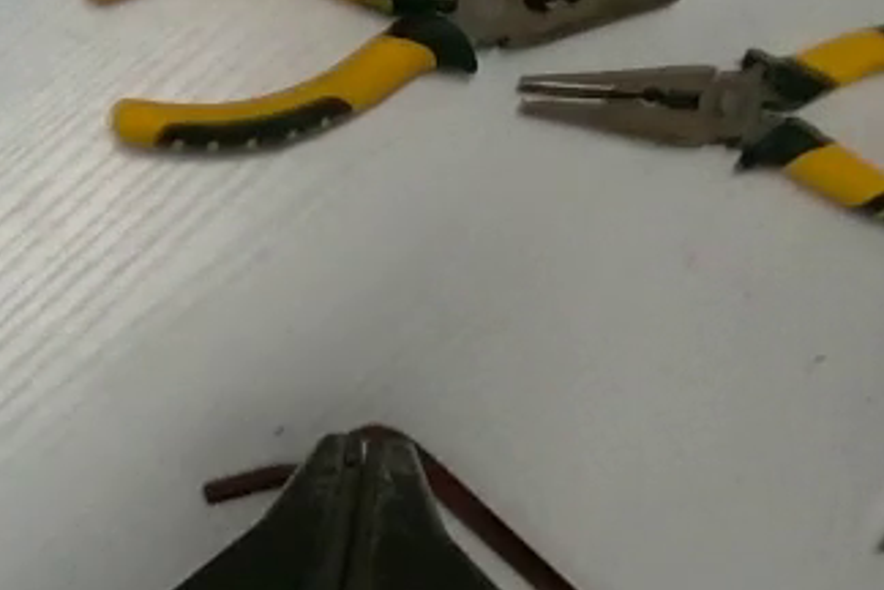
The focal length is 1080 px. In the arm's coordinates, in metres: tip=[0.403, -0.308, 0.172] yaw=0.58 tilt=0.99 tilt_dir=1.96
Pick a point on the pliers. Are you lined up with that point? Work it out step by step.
Pliers: pixel (519, 4)
Spot straight below the gripper: (240, 447)
Offset right in the picture ≈ 0.071 m
Offset up in the picture ≈ 0.121 m
Picture right, in the arm's axes = (cos(yaw), sin(yaw)) = (cos(0.58), sin(0.58)) = (0.836, 0.548)
Picture up, in the arm's axes = (-sin(yaw), cos(yaw)) = (-0.548, 0.836)
Move = offset right × picture right + offset up × picture up = 0.071 × (0.836, 0.548) + 0.121 × (-0.548, 0.836) = (-0.007, 0.140) m
Target = tip + move = (0.403, -0.308) + (-0.007, 0.140) = (0.396, -0.168) m
Distance to move = √((-0.007)² + 0.140²) = 0.140 m
Lined up (within 0.02 m)? 0.140 ≥ 0.02, so no
